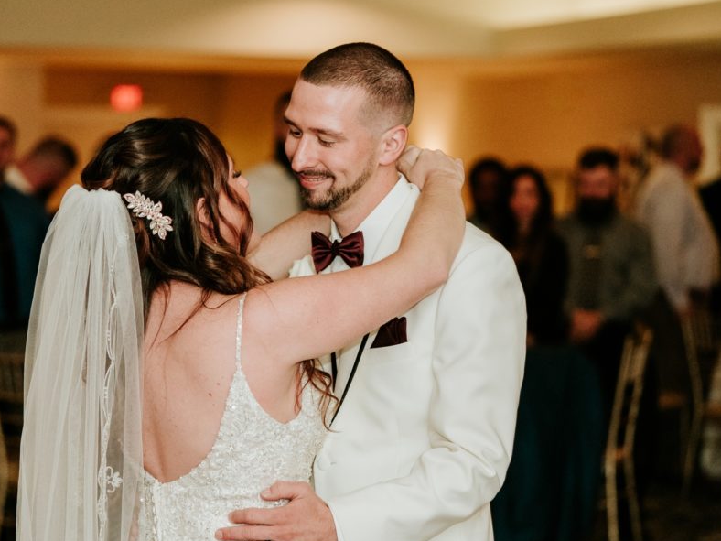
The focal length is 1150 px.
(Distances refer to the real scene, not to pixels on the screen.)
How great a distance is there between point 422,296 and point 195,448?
0.49 meters

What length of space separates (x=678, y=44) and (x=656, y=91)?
4.19ft

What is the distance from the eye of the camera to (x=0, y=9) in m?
7.08

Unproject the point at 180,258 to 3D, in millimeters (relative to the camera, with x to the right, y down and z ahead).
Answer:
(-328, -22, 2085)

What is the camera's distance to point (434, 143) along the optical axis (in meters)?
10.5

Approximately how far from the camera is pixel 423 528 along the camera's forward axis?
6.67ft

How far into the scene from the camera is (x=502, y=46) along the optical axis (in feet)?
27.0

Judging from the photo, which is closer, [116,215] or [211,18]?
[116,215]

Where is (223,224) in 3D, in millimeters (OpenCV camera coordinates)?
(-252, -84, 2104)

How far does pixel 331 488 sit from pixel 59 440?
0.52 m

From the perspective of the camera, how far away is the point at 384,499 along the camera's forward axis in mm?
2012

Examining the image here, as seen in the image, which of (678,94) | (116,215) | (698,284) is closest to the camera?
(116,215)

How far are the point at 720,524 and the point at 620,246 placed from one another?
1.48 metres

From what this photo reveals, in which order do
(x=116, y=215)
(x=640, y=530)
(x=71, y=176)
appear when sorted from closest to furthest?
(x=116, y=215), (x=640, y=530), (x=71, y=176)

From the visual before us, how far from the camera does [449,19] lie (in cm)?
807

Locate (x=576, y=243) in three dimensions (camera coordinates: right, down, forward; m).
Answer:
(1.14, -0.14, 6.05)

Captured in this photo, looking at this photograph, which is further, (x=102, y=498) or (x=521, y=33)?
(x=521, y=33)

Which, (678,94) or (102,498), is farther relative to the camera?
(678,94)

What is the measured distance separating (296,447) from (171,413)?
24 centimetres

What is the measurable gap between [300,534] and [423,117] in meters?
8.70

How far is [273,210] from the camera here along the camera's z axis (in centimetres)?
566

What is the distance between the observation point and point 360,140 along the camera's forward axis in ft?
7.40

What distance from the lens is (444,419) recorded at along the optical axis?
2058 millimetres
